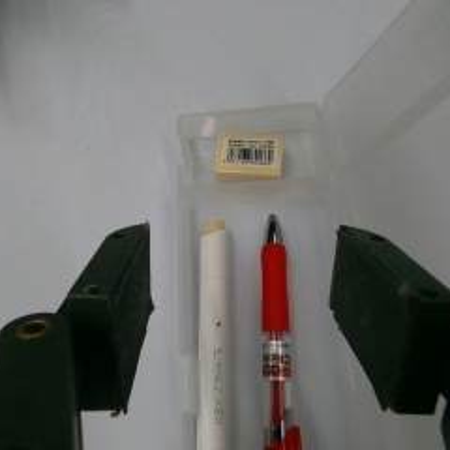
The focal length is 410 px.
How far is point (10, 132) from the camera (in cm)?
23.9
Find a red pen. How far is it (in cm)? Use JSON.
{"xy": [280, 432], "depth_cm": 15.5}
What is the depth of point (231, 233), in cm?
20.0
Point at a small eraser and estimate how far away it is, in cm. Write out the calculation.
Pixel: (248, 152)
Opposite edges: (216, 157), (282, 157)
Span in pixels = 282 - 216 = 66 px
Physical span ~ 3.2 cm
Depth = focal length * physical span / span in pixels = 410 * 3.2 / 66 = 19.9 cm
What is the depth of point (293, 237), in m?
0.196
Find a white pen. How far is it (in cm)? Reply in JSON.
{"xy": [214, 417], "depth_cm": 15.6}
